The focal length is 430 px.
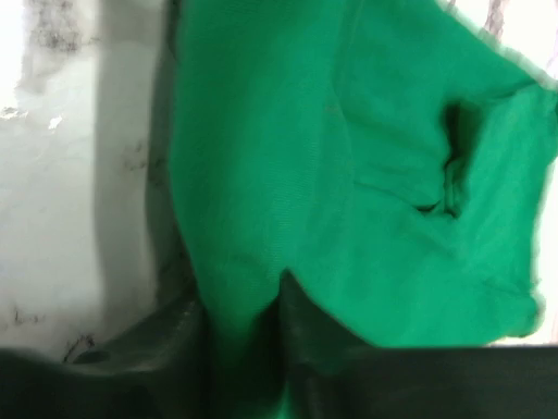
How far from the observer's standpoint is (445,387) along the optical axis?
3.2 cm

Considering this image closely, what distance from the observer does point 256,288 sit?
4.84 inches

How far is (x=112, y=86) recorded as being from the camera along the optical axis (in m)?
0.123

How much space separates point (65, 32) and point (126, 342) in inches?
3.31

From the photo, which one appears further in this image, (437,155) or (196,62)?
(437,155)

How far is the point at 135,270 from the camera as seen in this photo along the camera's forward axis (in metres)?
0.134

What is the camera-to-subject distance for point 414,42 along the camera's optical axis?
0.218 metres

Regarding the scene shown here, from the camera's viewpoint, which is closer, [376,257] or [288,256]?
[288,256]

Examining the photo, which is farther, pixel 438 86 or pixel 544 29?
pixel 544 29

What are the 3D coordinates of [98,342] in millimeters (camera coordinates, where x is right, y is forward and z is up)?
(-56, 128, -41)

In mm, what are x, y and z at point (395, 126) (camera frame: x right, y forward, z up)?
(56, 209, 40)

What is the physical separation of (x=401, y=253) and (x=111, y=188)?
0.156 meters

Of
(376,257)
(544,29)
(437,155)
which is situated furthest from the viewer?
(544,29)

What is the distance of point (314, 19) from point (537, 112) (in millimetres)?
273

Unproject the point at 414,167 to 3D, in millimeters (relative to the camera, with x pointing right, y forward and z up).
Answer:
(71, 226, 22)

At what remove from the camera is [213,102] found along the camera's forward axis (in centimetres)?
12.2

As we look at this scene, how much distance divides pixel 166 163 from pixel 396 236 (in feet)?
0.437

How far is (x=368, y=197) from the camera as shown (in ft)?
0.670

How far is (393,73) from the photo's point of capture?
208 millimetres

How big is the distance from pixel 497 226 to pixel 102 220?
290mm

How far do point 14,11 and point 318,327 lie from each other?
105 millimetres

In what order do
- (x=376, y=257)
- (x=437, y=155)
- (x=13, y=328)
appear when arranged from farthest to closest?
(x=437, y=155), (x=376, y=257), (x=13, y=328)

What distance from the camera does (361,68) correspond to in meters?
0.191
